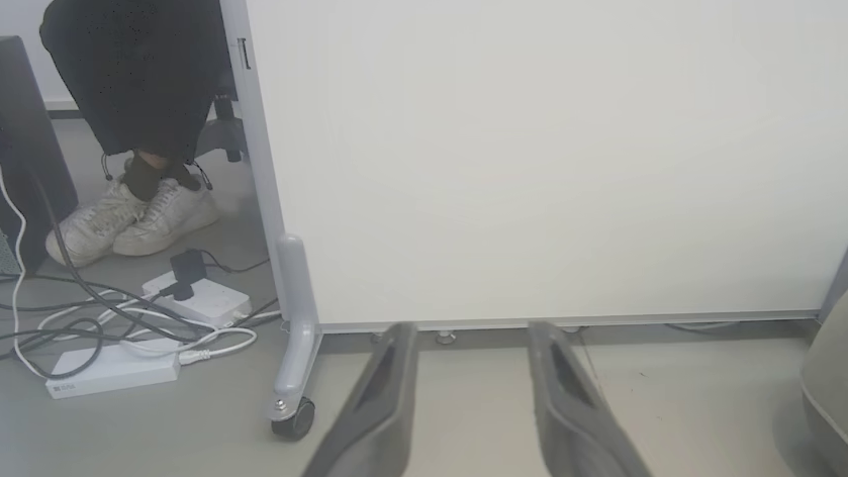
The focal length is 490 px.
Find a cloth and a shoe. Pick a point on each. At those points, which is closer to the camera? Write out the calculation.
Cloth: at (132, 29), depth: about 103.5 cm
Shoe: at (182, 211), depth: about 123.2 cm
Compare the depths: 103.5 < 123.2
Closer: cloth
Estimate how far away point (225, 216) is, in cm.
139.6
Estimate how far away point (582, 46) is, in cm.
62.8
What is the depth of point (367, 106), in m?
0.641
